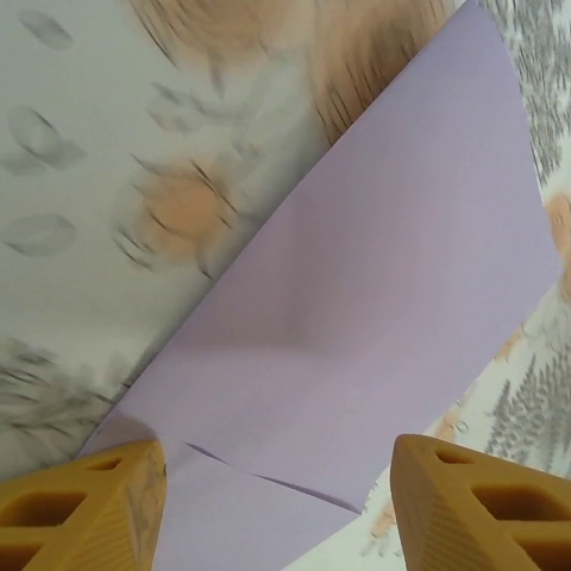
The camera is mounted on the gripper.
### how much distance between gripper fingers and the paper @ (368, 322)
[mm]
39 millimetres

